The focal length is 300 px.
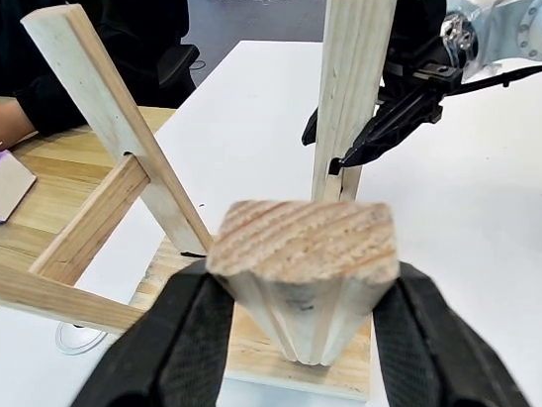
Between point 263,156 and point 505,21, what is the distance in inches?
11.07

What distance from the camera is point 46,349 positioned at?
277 mm

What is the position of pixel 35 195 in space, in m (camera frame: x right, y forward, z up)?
(-0.319, 0.437, 0.009)

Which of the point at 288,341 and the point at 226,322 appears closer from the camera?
the point at 226,322

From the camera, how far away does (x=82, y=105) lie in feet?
0.593

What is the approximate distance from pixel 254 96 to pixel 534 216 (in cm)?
42.9

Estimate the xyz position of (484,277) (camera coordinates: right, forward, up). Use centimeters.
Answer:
(20.5, 26.9, -7.1)

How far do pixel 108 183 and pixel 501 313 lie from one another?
1.074 feet

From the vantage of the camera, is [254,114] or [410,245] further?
[254,114]

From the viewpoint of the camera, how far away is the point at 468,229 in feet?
1.002

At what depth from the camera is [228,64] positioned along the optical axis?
2.035 feet

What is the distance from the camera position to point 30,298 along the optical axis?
0.139m

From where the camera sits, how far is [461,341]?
5.5 cm

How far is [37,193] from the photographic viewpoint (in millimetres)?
438

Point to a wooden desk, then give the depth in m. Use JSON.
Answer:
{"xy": [63, 175], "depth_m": 0.456}

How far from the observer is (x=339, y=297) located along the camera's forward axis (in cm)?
7.5

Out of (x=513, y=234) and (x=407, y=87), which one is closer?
(x=407, y=87)
